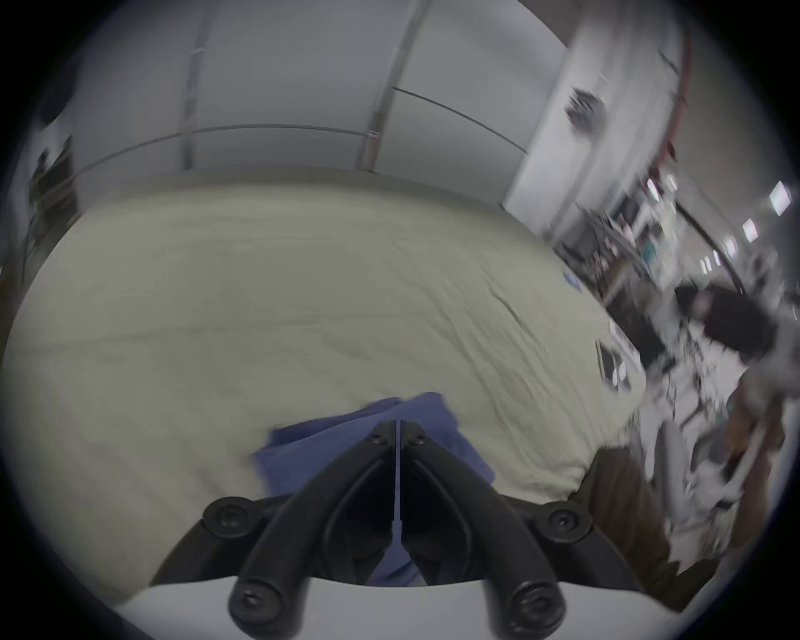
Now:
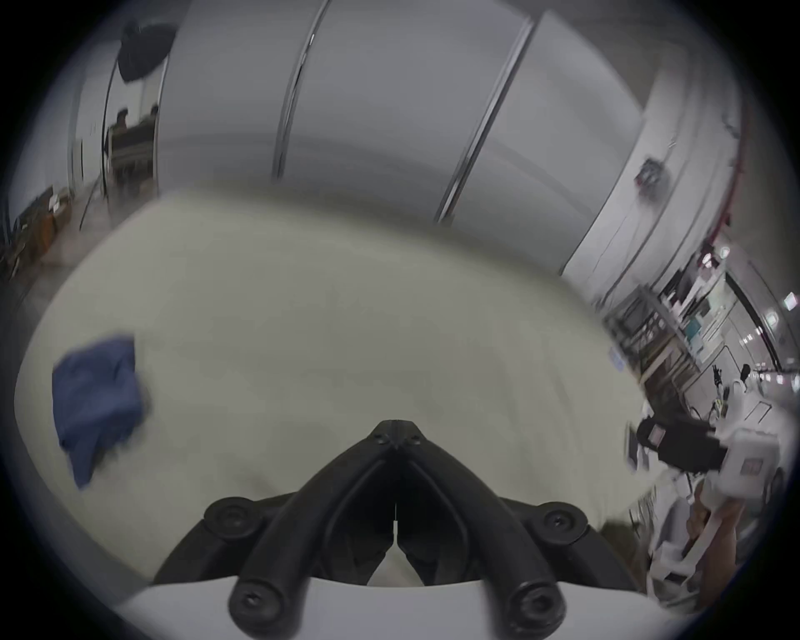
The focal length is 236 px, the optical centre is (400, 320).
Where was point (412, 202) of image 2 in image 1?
[330, 161]
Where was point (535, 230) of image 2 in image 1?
[465, 168]
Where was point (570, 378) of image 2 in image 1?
[521, 298]
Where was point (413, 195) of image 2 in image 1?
[331, 154]
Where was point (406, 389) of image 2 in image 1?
[317, 335]
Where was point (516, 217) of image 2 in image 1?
[443, 158]
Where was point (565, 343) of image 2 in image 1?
[509, 264]
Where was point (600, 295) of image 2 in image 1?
[546, 226]
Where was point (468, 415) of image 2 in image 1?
[398, 351]
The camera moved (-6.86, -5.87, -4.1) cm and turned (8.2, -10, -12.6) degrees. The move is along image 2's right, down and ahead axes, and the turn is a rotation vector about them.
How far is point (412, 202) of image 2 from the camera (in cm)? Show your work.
Match in image 1: (330, 161)
Lens distortion: too large to triangulate
Estimated depth ≈ 125.9 cm
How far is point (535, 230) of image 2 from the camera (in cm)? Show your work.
Match in image 1: (465, 168)
Lens distortion: too large to triangulate
Estimated depth ≈ 141.2 cm
